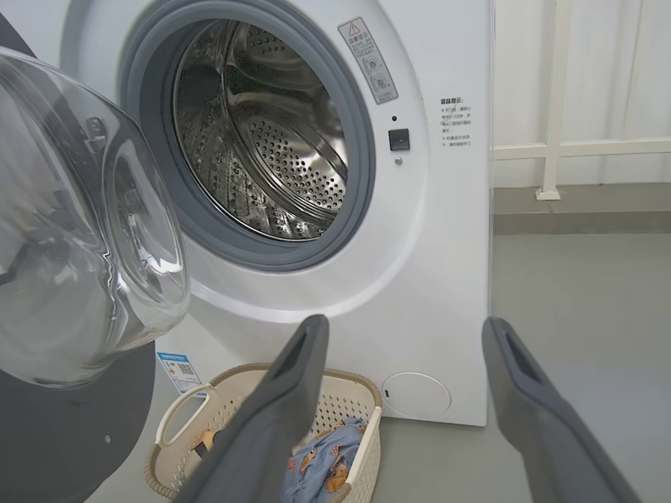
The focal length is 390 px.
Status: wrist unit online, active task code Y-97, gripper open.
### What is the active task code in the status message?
The active task code is Y-97.

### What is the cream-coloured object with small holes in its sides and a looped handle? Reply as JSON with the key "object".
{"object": "laundry basket"}

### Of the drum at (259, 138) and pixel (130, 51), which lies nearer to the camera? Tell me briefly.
Pixel (130, 51), I think.

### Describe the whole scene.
A white front-loading appliance stands on a grey floor with its round glass door swung out to the left, showing a shiny metal interior. A pale container holding some blue and orange fabric sits in front of it, and two grey gripper fingers reach in from the bottom. A white railing stands in the background on the right.

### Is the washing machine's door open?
Yes, the washing machine's door is open.

